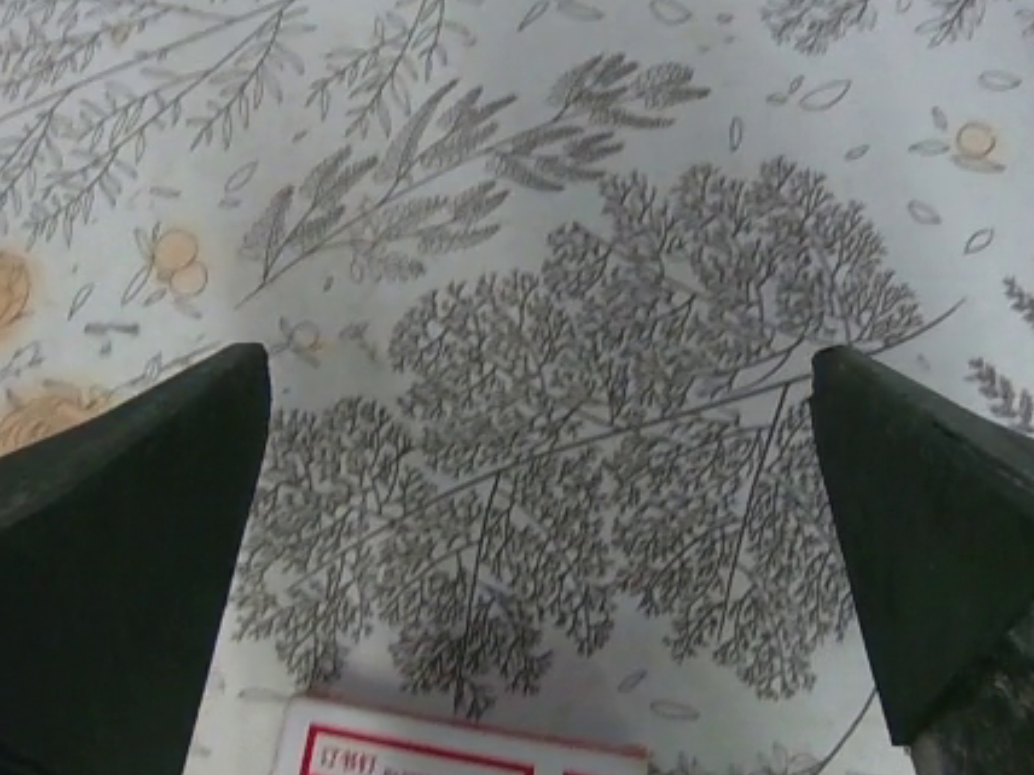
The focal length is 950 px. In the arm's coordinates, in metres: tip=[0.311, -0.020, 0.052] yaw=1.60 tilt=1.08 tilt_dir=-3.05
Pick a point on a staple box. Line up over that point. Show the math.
Staple box: pixel (353, 764)
Where the gripper would land: (567, 392)
Error right in the image ≈ -0.039 m
Error up in the image ≈ -0.069 m
Image right, in the arm's axes = (cos(yaw), sin(yaw)) = (cos(1.60), sin(1.60)) = (-0.029, 1.000)
Image up, in the arm's axes = (-sin(yaw), cos(yaw)) = (-1.000, -0.029)
Move = error right * image right + error up * image up = -0.039 * (-0.029, 1.000) + (-0.069) * (-1.000, -0.029) = (0.070, -0.037) m
New position = tip + move = (0.311, -0.020) + (0.070, -0.037) = (0.381, -0.057) m
Length of the move = sqrt(0.070^2 + (-0.037)^2) = 0.079 m
Lined up to begin with (within 0.02 m)? 0.079 >= 0.02, so no
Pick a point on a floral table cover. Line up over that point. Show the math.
Floral table cover: pixel (552, 49)
Where the gripper would land: (567, 392)
Error right in the image ≈ -0.003 m
Error up in the image ≈ 0.076 m
Image right, in the arm's axes = (cos(yaw), sin(yaw)) = (cos(1.60), sin(1.60)) = (-0.029, 1.000)
Image up, in the arm's axes = (-sin(yaw), cos(yaw)) = (-1.000, -0.029)
Move = error right * image right + error up * image up = -0.003 * (-0.029, 1.000) + 0.076 * (-1.000, -0.029) = (-0.076, -0.005) m
New position = tip + move = (0.311, -0.020) + (-0.076, -0.005) = (0.235, -0.025) m
Length of the move = sqrt((-0.076)^2 + (-0.005)^2) = 0.076 m
Lined up to begin with (within 0.02 m)? 0.076 >= 0.02, so no
